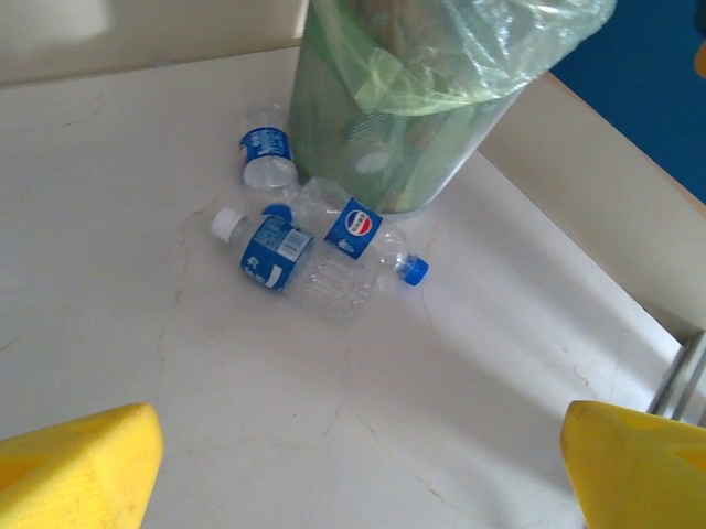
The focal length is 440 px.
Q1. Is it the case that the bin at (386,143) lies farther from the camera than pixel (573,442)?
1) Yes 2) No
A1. 1) Yes

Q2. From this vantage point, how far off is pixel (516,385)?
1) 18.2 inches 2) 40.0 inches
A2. 1) 18.2 inches

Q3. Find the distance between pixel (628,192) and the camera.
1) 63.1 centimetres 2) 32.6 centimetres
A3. 1) 63.1 centimetres

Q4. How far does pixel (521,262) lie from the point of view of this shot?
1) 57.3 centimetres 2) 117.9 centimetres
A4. 1) 57.3 centimetres

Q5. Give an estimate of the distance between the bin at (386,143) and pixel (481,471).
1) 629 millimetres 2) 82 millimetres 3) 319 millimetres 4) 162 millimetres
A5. 3) 319 millimetres

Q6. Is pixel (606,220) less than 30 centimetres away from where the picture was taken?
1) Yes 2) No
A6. 2) No

